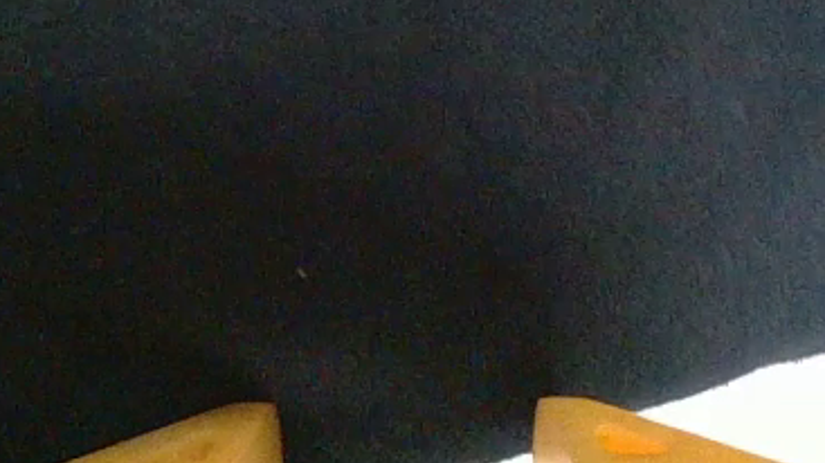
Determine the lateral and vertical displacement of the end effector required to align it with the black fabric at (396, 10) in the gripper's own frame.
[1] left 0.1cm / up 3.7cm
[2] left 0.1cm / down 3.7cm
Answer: 1
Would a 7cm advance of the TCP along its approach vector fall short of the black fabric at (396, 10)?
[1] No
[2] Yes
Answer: 1
